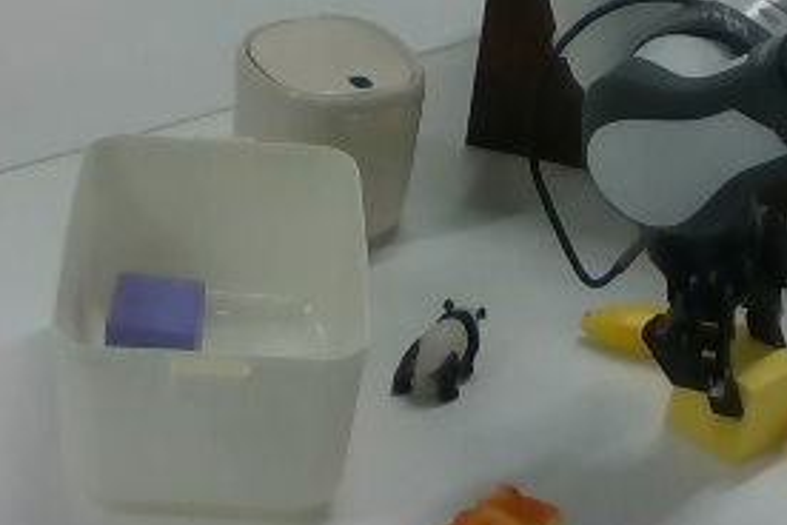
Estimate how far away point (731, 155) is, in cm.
84.4
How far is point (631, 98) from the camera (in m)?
0.871
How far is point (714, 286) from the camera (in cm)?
108.6
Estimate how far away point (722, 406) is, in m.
1.124
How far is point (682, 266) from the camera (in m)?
1.064
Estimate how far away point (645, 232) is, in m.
1.067
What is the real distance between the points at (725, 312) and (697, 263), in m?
0.049
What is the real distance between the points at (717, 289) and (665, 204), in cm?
22.4
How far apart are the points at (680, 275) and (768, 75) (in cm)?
28.1
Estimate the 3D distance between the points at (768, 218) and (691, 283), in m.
0.093
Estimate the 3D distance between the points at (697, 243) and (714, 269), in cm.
2.2
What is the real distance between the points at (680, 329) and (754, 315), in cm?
10.9
